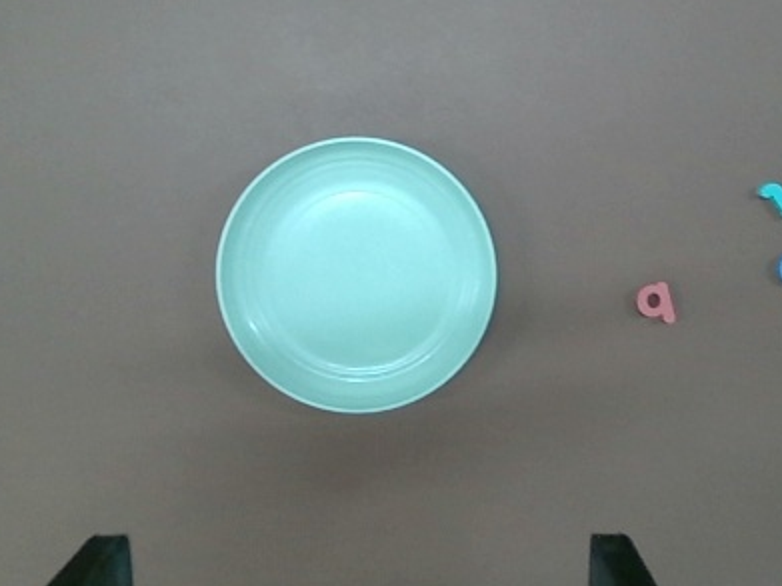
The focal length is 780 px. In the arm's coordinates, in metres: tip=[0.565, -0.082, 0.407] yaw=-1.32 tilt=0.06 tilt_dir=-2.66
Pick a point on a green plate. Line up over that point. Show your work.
Green plate: at (355, 269)
Spot straight below the gripper: (390, 261)
Offset right in the picture ≈ -0.026 m
Offset up in the picture ≈ -0.005 m
Picture right, in the arm's axes = (cos(yaw), sin(yaw)) = (cos(-1.32), sin(-1.32)) = (0.248, -0.969)
Picture up, in the arm's axes = (-sin(yaw), cos(yaw)) = (0.969, 0.248)
Move = offset right × picture right + offset up × picture up = -0.026 × (0.248, -0.969) + (-0.005) × (0.969, 0.248) = (-0.011, 0.024) m
Target = tip + move = (0.565, -0.082) + (-0.011, 0.024) = (0.554, -0.058) m
Length of the move = √((-0.011)² + 0.024²) = 0.026 m
Lined up already (within 0.02 m)? 0.026 ≥ 0.02, so no
